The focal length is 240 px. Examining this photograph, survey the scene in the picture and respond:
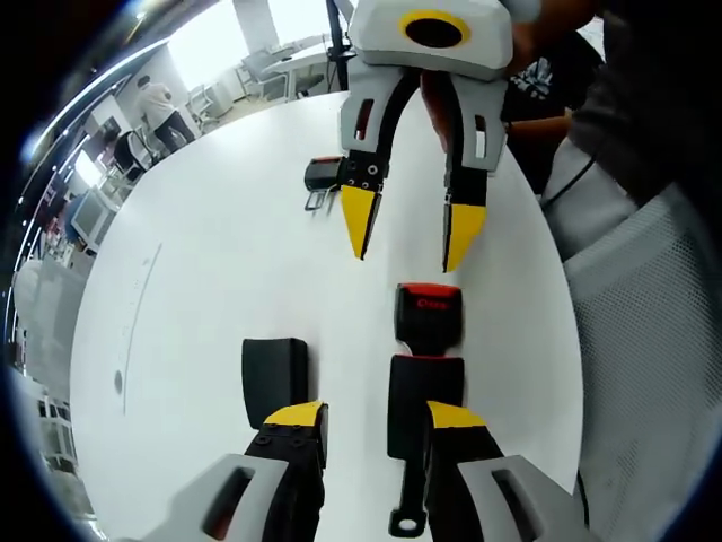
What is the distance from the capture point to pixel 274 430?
7.1cm

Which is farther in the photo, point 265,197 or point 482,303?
point 265,197

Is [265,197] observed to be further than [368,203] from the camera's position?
Yes

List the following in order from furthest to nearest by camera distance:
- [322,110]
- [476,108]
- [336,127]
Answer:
[322,110] → [336,127] → [476,108]

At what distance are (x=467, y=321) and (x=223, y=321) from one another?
0.230 metres

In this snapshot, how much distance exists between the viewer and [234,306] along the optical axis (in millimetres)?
213

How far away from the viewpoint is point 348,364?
0.595ft

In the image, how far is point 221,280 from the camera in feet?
0.749

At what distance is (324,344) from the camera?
0.189 m

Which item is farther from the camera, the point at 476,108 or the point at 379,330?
the point at 379,330

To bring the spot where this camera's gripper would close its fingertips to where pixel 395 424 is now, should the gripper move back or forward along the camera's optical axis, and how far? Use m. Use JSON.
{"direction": "forward", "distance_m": 0.020}

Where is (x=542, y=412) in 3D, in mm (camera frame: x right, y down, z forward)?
(141, 104, 143)

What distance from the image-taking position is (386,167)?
131 mm

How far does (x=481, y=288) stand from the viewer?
0.195m

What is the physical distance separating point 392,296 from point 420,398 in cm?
9.0

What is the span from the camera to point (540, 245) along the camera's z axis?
206mm

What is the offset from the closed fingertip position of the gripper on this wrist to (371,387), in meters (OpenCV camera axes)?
(-0.005, 0.017, 0.056)

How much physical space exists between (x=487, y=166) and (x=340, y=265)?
5.94 inches

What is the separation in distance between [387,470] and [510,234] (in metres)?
0.245

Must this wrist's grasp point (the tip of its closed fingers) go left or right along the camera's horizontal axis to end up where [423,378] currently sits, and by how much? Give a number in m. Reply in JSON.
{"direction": "right", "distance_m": 0.028}

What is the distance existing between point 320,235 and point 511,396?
231mm

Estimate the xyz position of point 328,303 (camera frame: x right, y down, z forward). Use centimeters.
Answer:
(-3.8, 1.2, 20.4)

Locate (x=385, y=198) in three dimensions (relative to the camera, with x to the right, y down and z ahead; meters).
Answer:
(0.013, -0.099, 0.248)

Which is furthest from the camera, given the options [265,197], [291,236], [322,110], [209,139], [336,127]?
[209,139]

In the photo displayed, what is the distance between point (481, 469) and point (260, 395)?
0.154 metres

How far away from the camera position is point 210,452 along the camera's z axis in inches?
5.99

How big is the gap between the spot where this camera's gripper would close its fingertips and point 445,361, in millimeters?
51
